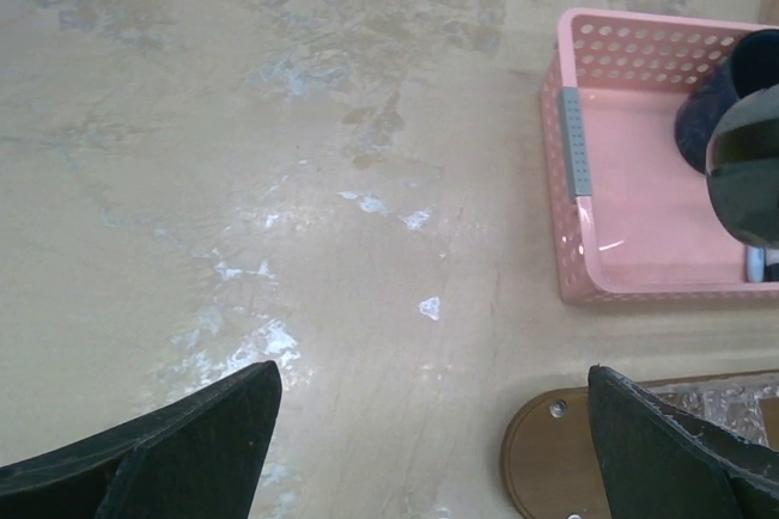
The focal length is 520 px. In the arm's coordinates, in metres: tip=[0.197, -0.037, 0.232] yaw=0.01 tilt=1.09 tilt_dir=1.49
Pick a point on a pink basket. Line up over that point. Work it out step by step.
Pink basket: at (646, 248)
Going straight down, the gripper lands at: (394, 399)
Error right in the image ≈ 0.205 m
Error up in the image ≈ 0.125 m
Image right, in the arm's axes = (cos(yaw), sin(yaw)) = (cos(0.01), sin(0.01)) = (1.000, 0.010)
Image up, in the arm's axes = (-sin(yaw), cos(yaw)) = (-0.010, 1.000)
Move = error right · image right + error up · image up = 0.205 · (1.000, 0.010) + 0.125 · (-0.010, 1.000) = (0.204, 0.127) m
Target = tip + move = (0.197, -0.037) + (0.204, 0.127) = (0.401, 0.090) m
Length of the move = √(0.204² + 0.127²) = 0.240 m
Lined up before the move (within 0.02 m)? 0.240 ≥ 0.02, so no
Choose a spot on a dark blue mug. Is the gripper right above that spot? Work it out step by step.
Dark blue mug: at (773, 56)
Going straight down, the gripper lands at: (394, 399)
Error right in the image ≈ 0.289 m
Error up in the image ≈ 0.267 m
Image right, in the arm's axes = (cos(yaw), sin(yaw)) = (cos(0.01), sin(0.01)) = (1.000, 0.010)
Image up, in the arm's axes = (-sin(yaw), cos(yaw)) = (-0.010, 1.000)
Move = error right · image right + error up · image up = 0.289 · (1.000, 0.010) + 0.267 · (-0.010, 1.000) = (0.286, 0.270) m
Target = tip + move = (0.197, -0.037) + (0.286, 0.270) = (0.483, 0.233) m
Length of the move = √(0.286² + 0.270²) = 0.393 m
Lined up (within 0.02 m)? 0.393 ≥ 0.02, so no
